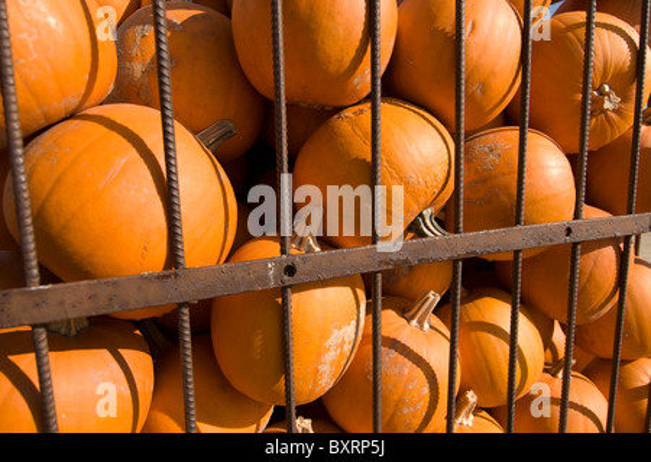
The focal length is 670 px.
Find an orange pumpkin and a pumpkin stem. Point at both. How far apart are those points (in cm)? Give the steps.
Orange pumpkin: pixel (265, 336), depth ≈ 100.2 cm
Pumpkin stem: pixel (68, 326), depth ≈ 95.8 cm
Gap across the image ≈ 27.7 cm
Depth gap = 100.2 - 95.8 = 4.4 cm
Straight-line distance = sqrt(gap across the image^2 + depth gap^2) = sqrt(27.7^2 + 4.4^2) = 28.0 cm
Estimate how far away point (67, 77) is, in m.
0.926
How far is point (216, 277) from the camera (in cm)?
87.4
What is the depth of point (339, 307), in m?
1.043
